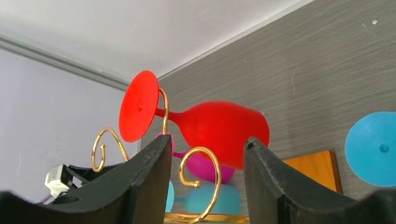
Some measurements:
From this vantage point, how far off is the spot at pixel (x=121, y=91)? 105.7 cm.
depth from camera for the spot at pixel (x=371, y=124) 31.2 cm.
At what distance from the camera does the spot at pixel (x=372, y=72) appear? 48.6 cm.
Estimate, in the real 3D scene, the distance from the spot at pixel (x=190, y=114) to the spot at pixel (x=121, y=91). 74.7 cm.
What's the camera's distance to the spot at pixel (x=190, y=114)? 35.8 cm.
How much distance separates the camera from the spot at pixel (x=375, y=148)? 30.5 cm.
